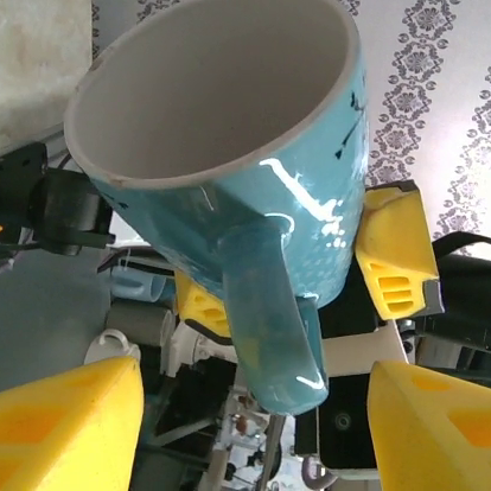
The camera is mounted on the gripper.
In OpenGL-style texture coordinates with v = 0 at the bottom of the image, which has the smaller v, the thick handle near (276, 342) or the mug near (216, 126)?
the thick handle
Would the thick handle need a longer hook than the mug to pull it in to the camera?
no
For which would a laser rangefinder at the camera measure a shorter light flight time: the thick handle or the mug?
the thick handle
